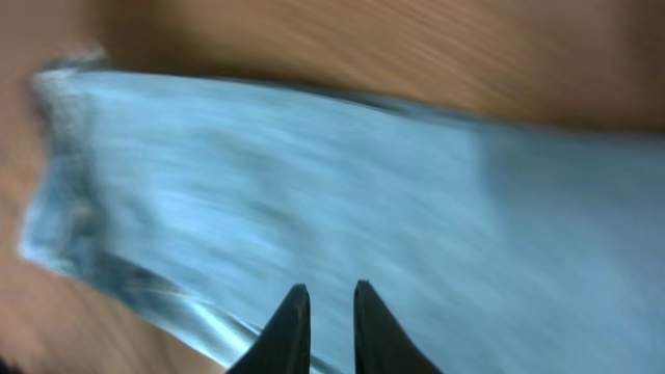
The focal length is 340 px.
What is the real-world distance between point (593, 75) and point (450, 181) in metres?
0.109

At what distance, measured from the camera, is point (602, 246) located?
206 mm

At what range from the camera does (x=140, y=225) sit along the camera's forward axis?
0.311m

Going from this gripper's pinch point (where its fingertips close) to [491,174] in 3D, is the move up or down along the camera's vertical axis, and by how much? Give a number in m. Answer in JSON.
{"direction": "up", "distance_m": 0.043}

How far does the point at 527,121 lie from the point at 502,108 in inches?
0.69

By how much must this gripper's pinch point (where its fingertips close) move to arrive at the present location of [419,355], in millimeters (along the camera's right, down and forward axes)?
(15, -6, -38)

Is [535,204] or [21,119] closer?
[535,204]

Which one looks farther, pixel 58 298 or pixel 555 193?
pixel 58 298

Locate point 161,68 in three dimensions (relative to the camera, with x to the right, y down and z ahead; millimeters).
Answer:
(-158, -110, 315)

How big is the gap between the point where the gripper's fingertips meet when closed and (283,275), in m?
0.181

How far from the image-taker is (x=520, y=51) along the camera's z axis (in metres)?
0.225

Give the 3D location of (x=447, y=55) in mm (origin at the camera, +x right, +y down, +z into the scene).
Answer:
(84, -92, 238)

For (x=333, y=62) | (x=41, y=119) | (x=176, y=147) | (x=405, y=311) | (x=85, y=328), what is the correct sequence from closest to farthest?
(x=405, y=311) → (x=333, y=62) → (x=176, y=147) → (x=85, y=328) → (x=41, y=119)

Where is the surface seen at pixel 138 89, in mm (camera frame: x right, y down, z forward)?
(-178, -89, 312)

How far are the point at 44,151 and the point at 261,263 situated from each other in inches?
11.08

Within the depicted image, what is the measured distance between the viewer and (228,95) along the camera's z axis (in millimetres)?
289

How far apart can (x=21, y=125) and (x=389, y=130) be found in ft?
1.327

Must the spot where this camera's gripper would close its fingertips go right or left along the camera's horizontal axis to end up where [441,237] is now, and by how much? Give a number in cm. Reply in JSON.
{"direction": "right", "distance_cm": 7.8}

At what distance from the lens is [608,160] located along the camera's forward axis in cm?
20.7

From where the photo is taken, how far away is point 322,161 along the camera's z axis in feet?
0.861

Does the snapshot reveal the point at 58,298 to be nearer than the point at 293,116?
No

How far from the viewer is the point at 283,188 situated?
0.271m

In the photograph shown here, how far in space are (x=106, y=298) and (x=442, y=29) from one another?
0.379 m

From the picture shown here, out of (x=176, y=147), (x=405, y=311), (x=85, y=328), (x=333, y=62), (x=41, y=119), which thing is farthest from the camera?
(x=41, y=119)

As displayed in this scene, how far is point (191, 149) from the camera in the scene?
0.976ft

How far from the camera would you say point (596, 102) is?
0.690ft

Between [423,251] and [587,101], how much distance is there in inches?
5.60
